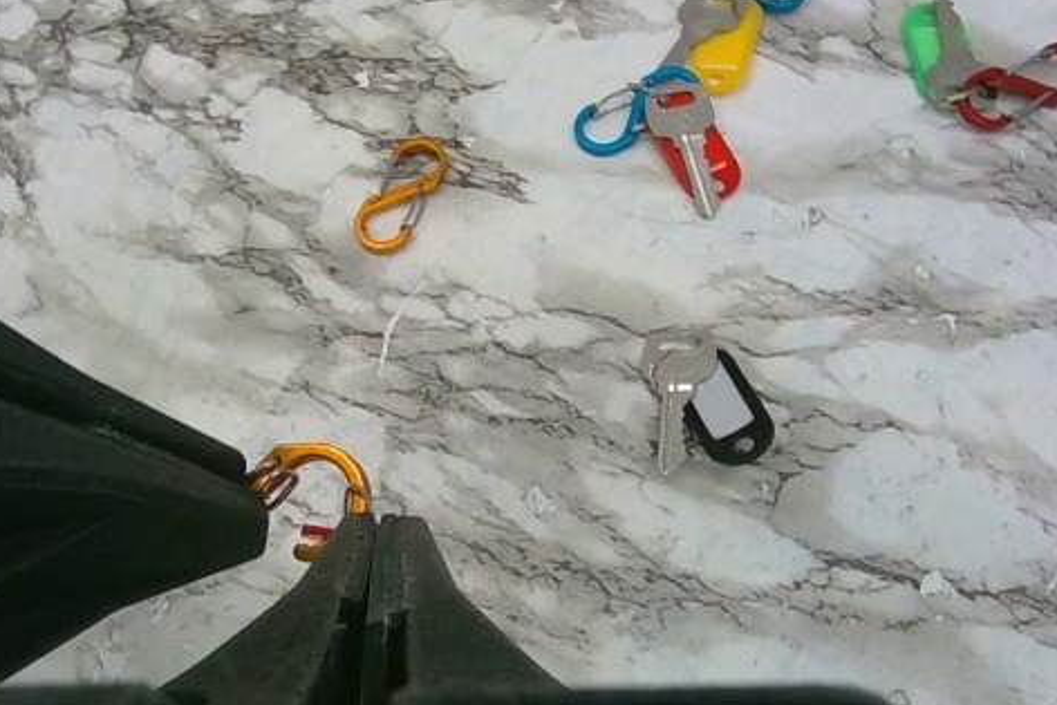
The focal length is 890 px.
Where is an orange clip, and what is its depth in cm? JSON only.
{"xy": [413, 193], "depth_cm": 33.4}
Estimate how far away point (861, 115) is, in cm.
32.7
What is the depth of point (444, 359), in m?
0.31
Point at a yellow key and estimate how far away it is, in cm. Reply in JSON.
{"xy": [722, 59], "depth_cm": 33.9}
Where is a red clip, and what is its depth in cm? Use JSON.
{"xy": [995, 81], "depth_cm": 31.7}
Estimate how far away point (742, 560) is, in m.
0.28
